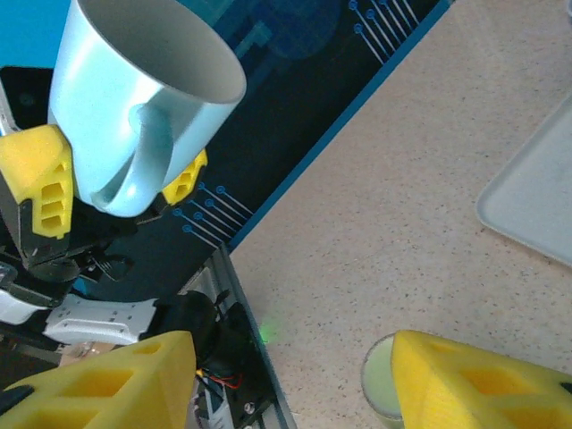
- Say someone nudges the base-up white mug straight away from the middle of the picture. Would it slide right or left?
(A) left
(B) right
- (A) left
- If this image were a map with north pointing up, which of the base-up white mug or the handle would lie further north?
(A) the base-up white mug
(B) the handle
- (A) the base-up white mug
